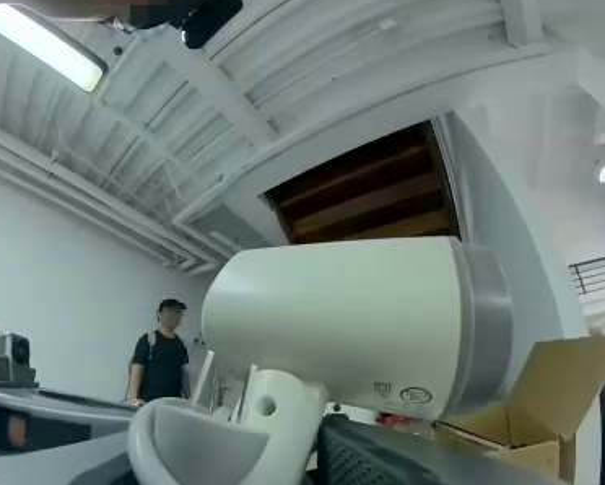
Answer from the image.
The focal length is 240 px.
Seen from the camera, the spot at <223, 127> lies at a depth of 1.68m.
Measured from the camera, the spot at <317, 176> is 1.96m away.
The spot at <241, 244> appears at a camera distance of 2.70m.
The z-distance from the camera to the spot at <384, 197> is 1.84m.
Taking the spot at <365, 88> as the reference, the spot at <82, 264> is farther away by 0.27m.
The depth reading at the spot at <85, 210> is 1.72m.
